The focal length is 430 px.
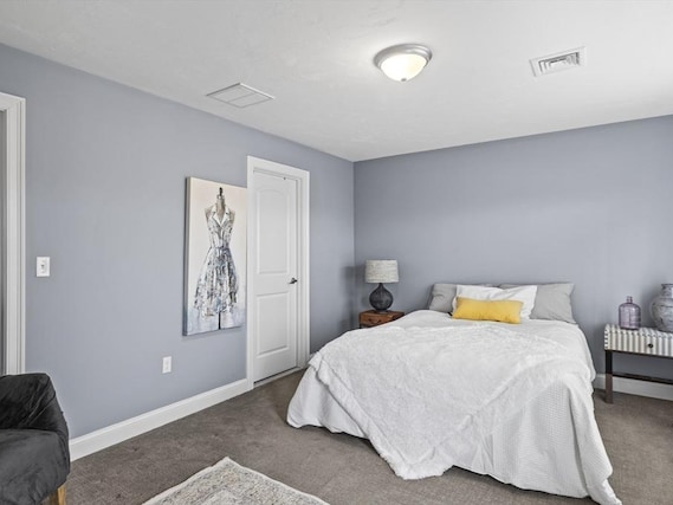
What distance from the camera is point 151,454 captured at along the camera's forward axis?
101 inches

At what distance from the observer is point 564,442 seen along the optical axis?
215cm

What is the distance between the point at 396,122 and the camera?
3.72m

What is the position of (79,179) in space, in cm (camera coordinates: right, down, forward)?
(-157, -45, 257)

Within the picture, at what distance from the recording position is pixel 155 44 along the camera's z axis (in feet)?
7.45

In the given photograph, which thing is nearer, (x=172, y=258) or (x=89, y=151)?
(x=89, y=151)

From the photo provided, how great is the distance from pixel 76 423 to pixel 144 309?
0.79 m

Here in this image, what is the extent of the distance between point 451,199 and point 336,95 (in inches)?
84.2

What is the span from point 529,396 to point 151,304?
2.44 metres

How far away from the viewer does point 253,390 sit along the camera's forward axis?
12.4 feet

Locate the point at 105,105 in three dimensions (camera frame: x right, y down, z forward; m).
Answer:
(-1.48, -0.94, 2.71)

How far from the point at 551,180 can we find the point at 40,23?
4.10 metres

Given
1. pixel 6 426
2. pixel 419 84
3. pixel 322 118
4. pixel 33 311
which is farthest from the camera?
pixel 322 118

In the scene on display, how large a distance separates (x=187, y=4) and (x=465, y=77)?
1.73 metres

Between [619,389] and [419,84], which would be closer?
[419,84]

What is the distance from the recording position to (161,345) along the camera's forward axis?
3.05 meters

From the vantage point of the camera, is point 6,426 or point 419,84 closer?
point 6,426

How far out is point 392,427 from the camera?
8.49ft

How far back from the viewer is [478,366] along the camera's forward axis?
2.44 metres

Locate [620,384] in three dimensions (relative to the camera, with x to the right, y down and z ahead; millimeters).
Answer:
(2475, 1157, 3847)

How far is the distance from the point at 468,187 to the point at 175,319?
3.20 metres

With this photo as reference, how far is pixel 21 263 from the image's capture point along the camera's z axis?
7.52 feet

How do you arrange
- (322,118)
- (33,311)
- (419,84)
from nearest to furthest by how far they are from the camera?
(33,311) → (419,84) → (322,118)
